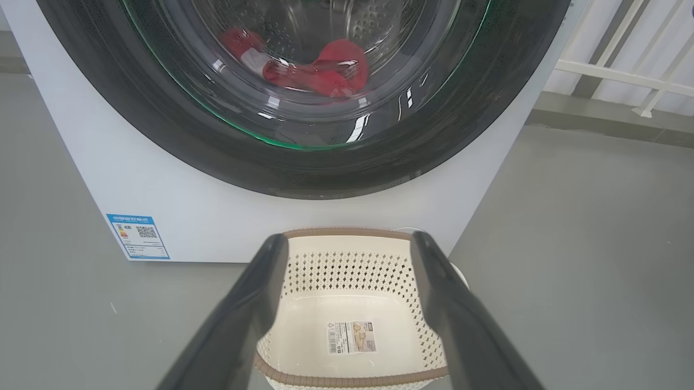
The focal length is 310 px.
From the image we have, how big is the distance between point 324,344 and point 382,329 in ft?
0.340

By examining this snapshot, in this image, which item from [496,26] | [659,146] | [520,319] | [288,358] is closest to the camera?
[496,26]

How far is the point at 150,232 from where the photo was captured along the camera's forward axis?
477mm

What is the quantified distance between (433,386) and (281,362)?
0.241 metres

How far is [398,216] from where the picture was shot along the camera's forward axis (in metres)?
0.491

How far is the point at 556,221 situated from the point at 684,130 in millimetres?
1067

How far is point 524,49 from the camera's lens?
1.053 ft

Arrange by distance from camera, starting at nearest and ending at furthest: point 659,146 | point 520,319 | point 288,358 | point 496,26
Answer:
1. point 496,26
2. point 288,358
3. point 520,319
4. point 659,146

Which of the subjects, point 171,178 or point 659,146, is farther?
point 659,146

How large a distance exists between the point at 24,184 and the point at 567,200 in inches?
55.99

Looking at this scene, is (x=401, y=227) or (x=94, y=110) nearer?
(x=94, y=110)

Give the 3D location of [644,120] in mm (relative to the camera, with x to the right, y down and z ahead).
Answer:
(1332, -336, 1344)

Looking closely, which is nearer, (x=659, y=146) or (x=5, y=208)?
(x=5, y=208)

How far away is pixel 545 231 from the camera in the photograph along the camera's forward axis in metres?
0.846

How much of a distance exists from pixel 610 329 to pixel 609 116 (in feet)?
3.608

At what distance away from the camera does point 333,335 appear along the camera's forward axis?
493 mm

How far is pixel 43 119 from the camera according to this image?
74.0 cm

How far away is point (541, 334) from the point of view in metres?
0.582

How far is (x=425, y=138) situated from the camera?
386 millimetres

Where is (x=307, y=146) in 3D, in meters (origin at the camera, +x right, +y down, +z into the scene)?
(-0.050, -0.060, 0.391)

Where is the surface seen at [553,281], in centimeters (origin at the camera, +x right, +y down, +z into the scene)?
(48.6, 20.4, 70.3)

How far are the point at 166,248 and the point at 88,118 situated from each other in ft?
0.759

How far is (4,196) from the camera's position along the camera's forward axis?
554 millimetres
